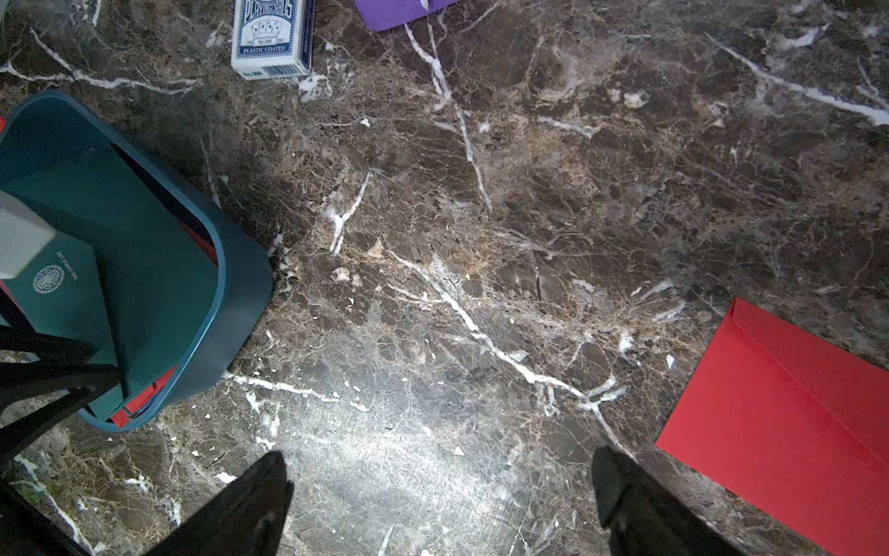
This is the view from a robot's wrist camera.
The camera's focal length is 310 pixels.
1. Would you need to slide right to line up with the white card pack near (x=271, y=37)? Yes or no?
no
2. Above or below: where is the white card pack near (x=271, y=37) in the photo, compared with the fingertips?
The white card pack near (x=271, y=37) appears above the fingertips in the photo.
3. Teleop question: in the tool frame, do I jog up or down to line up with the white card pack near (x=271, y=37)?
Move the gripper up.
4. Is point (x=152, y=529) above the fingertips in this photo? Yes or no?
No.
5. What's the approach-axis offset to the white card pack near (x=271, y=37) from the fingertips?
About 25.9 centimetres, forward only.
